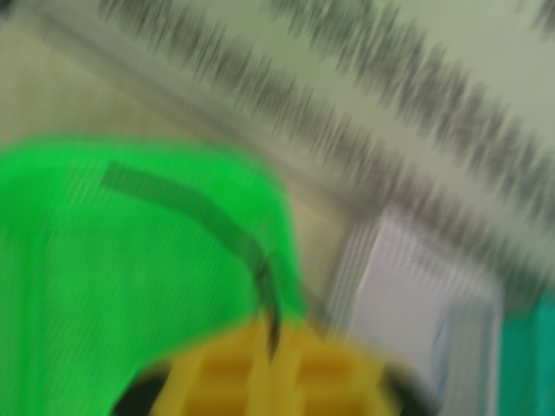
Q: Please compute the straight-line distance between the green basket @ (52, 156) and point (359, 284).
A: 33.0 cm
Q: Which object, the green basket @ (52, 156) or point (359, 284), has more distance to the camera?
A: point (359, 284)
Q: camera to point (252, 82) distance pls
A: 40.9 cm
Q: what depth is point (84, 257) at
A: 33.7 cm
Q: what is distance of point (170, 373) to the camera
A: 6.3 cm
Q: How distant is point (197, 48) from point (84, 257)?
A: 26.0 cm
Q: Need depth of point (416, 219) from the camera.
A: 54.0 cm
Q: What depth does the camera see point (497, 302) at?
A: 50.5 cm
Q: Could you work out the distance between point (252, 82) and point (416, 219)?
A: 33.1 cm
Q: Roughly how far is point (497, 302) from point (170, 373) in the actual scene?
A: 57.8 cm
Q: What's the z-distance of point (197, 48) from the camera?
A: 39.2 cm
